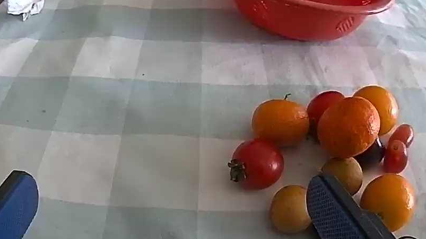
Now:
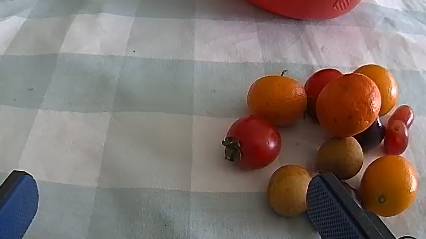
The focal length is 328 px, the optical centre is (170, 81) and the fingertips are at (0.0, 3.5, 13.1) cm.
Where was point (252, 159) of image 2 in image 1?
[256, 180]
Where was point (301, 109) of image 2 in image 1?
[303, 131]
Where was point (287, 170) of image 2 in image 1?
[289, 190]
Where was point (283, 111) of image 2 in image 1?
[285, 134]
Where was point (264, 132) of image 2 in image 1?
[267, 154]
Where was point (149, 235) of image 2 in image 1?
out of view
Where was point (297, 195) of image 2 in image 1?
[298, 213]
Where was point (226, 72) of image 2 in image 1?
[232, 95]
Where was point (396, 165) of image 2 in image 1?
[395, 182]
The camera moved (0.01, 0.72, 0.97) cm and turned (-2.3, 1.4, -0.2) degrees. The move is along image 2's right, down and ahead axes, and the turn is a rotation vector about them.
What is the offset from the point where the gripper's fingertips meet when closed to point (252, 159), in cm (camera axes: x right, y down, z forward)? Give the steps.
Match in image 1: (256, 180)
Lens distortion: small
Corrected for the turn = (256, 180) rotated by (2.3, -1.4, 0.2) degrees = (246, 166)
Disparity in y = 166 - 159 = 7 px, too small to triangulate
Depth by eye ≈ 17.2 cm
Right of the camera ≈ 4.5 cm
Down from the camera ≈ 4.3 cm
From the fingertips = (right, down, depth) - fingertips = (4.5, 4.3, 17.2) - (0.0, 3.5, 13.1) = (4.5, 0.8, 4.1) cm
If I closed now, would that point be between the fingertips? no
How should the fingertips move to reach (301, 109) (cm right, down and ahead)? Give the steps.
Match in image 1: (303, 131)
Lens distortion: too large to triangulate
Depth by eye ≈ 18.7 cm
Right of the camera ≈ 7.9 cm
Down from the camera ≈ 1.7 cm
From the fingertips = (right, down, depth) - fingertips = (7.9, 1.7, 18.7) - (0.0, 3.5, 13.1) = (7.9, -1.8, 5.6) cm
If I closed now, would that point be between the fingertips? no
